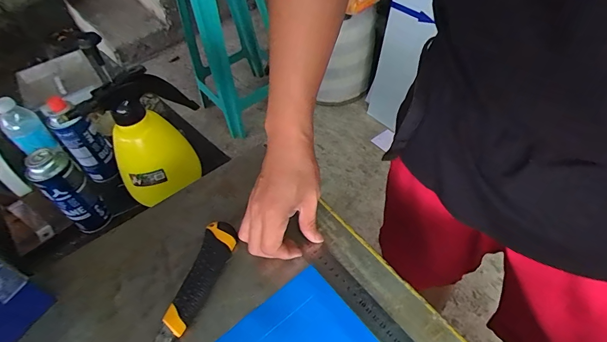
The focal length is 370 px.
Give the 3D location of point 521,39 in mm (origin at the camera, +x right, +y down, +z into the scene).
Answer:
(138, -83, 232)

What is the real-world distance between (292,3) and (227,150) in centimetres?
130.1

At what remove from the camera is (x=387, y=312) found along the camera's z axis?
39.3 cm

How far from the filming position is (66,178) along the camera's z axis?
61.8 centimetres

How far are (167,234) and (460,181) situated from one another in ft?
1.23

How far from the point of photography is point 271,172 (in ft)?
1.34

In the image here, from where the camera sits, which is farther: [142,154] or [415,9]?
[415,9]

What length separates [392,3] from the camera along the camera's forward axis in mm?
1381

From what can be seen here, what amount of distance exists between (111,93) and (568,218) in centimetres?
61.2

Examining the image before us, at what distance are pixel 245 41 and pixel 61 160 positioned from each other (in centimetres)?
139.1

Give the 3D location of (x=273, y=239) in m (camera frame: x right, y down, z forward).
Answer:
(-0.033, 0.075, 0.401)

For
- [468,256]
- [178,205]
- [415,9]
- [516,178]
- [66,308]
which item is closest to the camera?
[516,178]

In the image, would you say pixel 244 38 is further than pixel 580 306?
Yes

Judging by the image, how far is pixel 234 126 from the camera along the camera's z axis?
64.97 inches

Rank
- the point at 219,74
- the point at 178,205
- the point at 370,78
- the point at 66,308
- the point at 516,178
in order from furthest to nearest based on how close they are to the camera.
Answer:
the point at 370,78 > the point at 219,74 > the point at 178,205 > the point at 66,308 > the point at 516,178

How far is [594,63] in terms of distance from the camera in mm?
213

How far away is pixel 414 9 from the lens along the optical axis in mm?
1327

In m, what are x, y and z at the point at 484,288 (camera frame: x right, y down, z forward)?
(0.563, 0.363, 1.139)

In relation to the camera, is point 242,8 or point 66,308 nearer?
point 66,308

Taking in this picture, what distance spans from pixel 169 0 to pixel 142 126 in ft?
6.79

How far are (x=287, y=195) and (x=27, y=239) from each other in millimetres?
605

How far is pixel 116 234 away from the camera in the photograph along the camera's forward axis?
484 mm

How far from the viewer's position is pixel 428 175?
491mm
